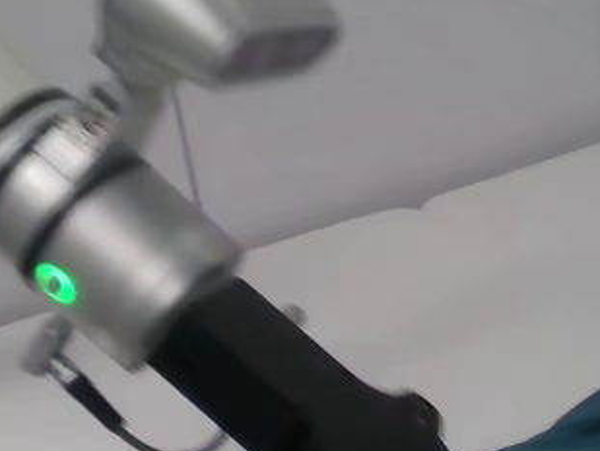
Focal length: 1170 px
**Question:** Pixel [354, 265] from pixel [303, 403], distance (cm)?
**Answer:** about 44.2 cm

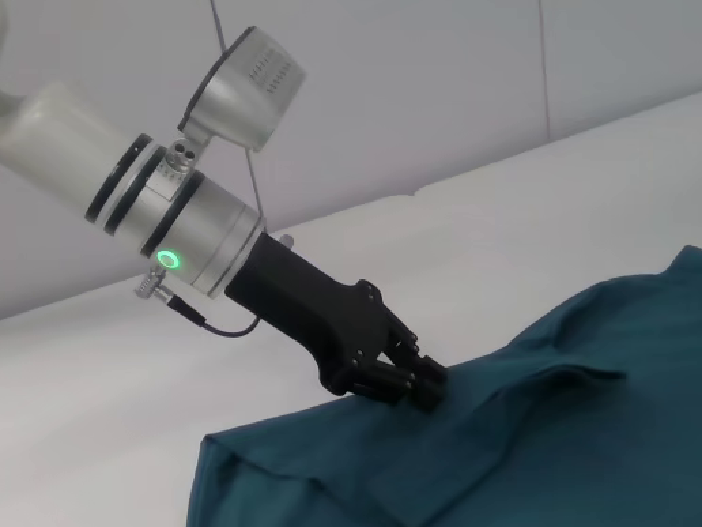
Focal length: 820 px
**Question:** Pixel [557, 292] from pixel [351, 151], distance (cm)?
**Answer:** about 33.0 cm

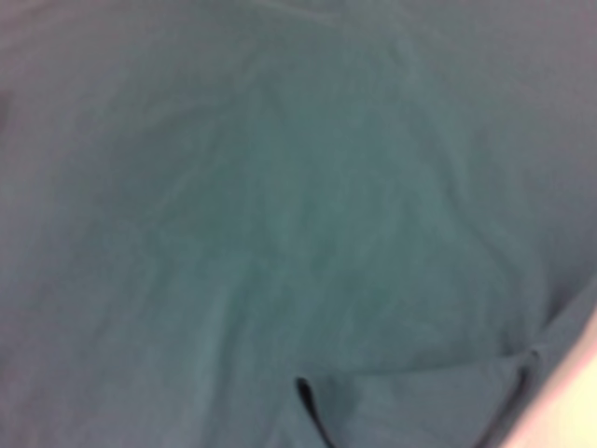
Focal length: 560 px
**Question:** Pixel [173, 57] from pixel [199, 189], distance (cm)?
**Answer:** about 12.4 cm

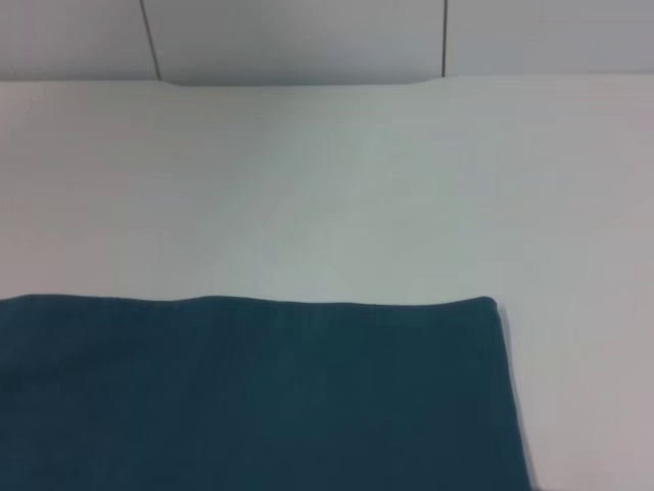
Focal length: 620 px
**Question:** Pixel [338, 332] from pixel [115, 239], distance (cm)?
**Answer:** about 23.5 cm

